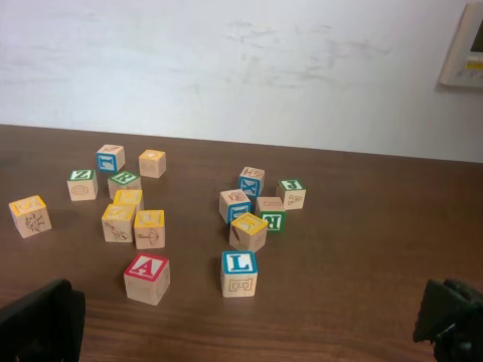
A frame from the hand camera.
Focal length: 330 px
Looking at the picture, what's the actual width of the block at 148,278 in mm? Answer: about 40 millimetres
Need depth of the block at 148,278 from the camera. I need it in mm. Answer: about 278 millimetres
